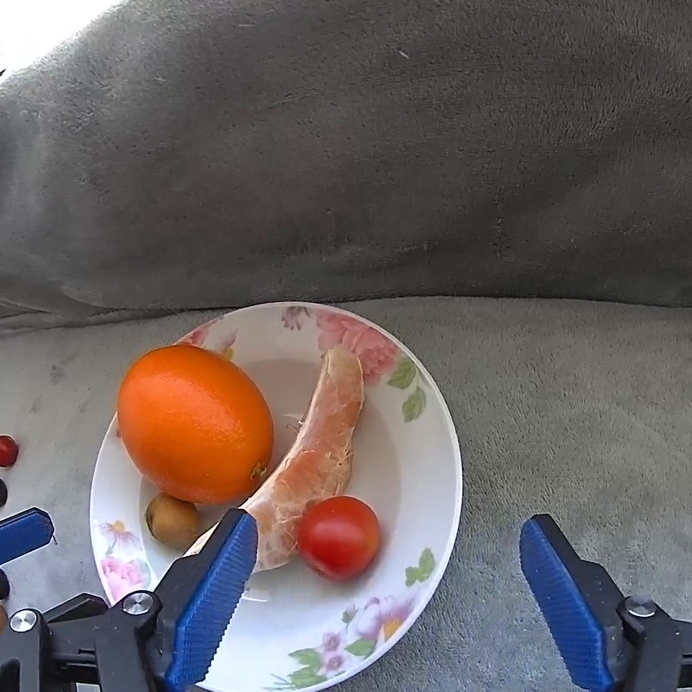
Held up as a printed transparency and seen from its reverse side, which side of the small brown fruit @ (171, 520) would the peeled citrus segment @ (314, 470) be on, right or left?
left

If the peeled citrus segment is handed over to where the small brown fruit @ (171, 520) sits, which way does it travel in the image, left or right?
left

